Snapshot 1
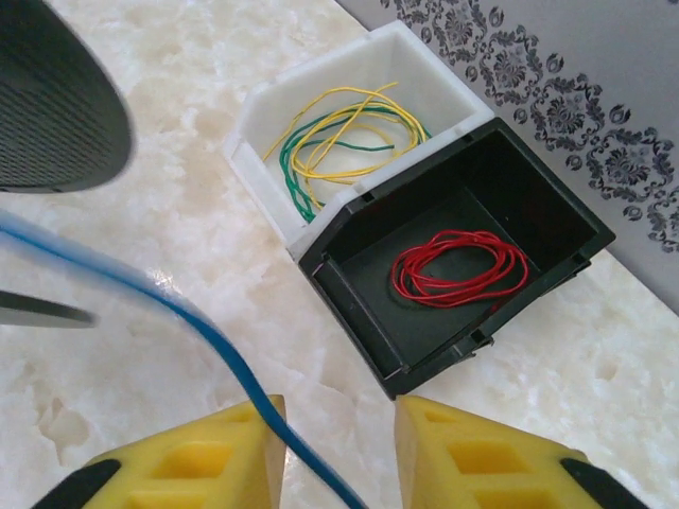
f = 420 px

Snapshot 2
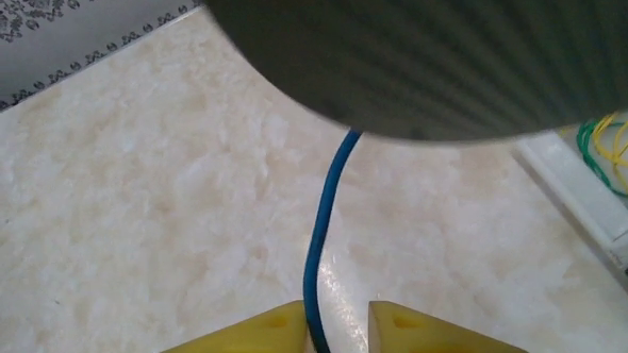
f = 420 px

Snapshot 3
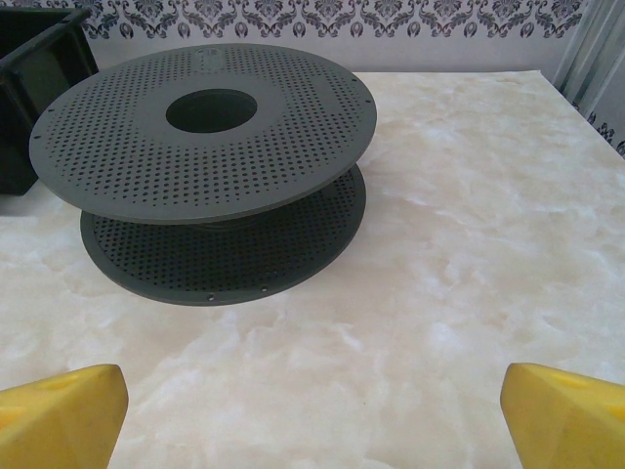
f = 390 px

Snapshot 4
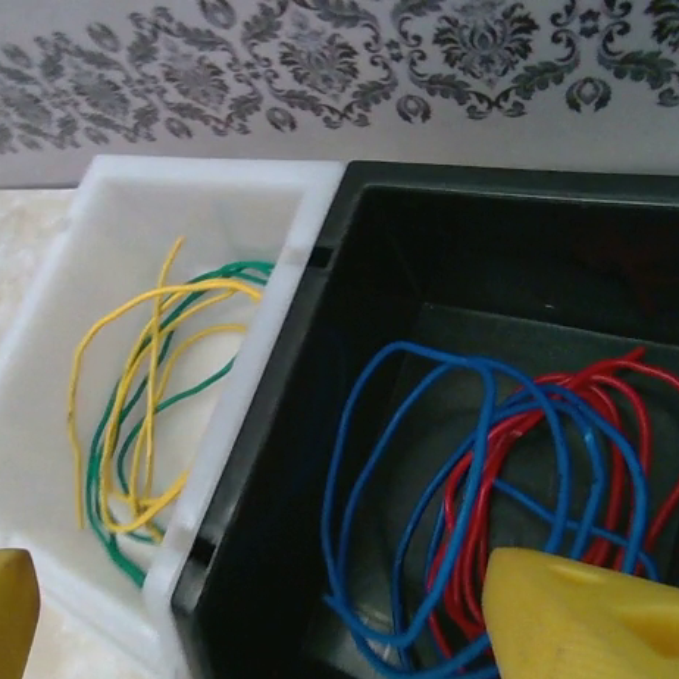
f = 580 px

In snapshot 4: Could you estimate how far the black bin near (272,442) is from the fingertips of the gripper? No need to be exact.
69 millimetres

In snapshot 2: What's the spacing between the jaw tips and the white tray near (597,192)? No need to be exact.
255 millimetres

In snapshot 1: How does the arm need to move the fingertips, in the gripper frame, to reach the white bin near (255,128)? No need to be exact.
Left by 67 millimetres, up by 22 millimetres, forward by 281 millimetres

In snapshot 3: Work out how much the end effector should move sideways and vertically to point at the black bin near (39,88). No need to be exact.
Left by 199 millimetres, up by 50 millimetres

